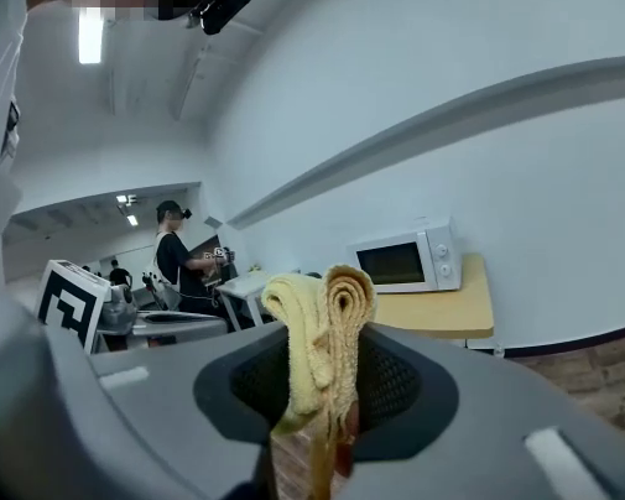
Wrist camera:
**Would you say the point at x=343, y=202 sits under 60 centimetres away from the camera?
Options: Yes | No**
No

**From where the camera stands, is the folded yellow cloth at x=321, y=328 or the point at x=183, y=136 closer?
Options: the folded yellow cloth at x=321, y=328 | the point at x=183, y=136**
the folded yellow cloth at x=321, y=328

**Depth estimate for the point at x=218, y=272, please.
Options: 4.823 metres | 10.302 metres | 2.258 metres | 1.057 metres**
2.258 metres

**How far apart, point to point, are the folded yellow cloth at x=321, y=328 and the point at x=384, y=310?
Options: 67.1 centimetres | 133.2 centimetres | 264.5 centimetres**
67.1 centimetres

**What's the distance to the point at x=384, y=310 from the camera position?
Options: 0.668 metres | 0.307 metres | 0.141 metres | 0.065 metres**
0.668 metres

